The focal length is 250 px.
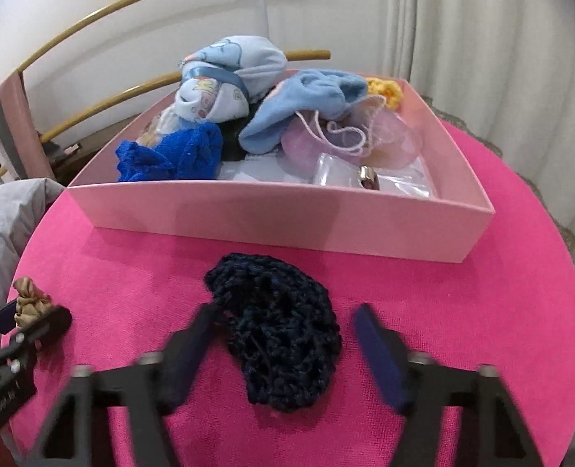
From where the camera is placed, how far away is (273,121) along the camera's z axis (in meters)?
0.17

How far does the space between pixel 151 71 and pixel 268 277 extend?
5.104 feet

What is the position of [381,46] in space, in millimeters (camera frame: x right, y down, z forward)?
(626, -1242, 1247)

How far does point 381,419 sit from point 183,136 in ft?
0.66

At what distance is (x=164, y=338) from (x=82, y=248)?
124mm

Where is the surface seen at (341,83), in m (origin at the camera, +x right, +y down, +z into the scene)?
(0.042, -0.116, 0.168)

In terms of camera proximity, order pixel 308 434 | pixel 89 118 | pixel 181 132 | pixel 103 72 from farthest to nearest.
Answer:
pixel 89 118
pixel 103 72
pixel 181 132
pixel 308 434

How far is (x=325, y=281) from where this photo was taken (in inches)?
5.33

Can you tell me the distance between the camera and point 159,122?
17.8cm

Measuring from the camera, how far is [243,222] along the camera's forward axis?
0.14 meters

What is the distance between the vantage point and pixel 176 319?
0.12 meters

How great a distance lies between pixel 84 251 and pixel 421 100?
338mm

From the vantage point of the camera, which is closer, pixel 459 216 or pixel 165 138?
pixel 459 216

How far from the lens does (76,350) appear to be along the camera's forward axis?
0.10m

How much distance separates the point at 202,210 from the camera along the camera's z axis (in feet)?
0.45

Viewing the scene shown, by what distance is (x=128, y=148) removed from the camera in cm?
11.8

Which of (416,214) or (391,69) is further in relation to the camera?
(391,69)

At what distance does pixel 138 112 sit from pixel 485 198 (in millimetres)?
1670

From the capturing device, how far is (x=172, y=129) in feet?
0.57

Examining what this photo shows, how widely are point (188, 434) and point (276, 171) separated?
0.19 m

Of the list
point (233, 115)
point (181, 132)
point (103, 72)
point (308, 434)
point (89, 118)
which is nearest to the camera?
point (308, 434)

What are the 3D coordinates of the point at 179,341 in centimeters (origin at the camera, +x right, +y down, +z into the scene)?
(-3.9, 3.9, 7.9)

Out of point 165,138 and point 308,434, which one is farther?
point 165,138
